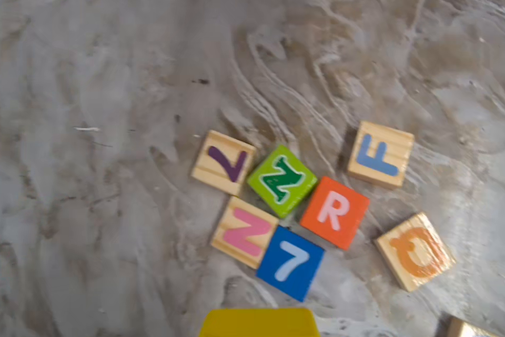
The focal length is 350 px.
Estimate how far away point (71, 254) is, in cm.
22.4
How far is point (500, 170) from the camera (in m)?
0.205
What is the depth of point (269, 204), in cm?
21.5
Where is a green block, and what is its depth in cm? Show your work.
Pixel: (283, 179)
Opposite edges: (263, 162), (301, 201)
Apparent size = sqrt((301 - 263)^2 + (201 - 162)^2) = 54 px
Actual size: about 3.0 cm
Depth = focal length * actual size / apparent size = 350 * 3.0 / 54 = 19.4 cm
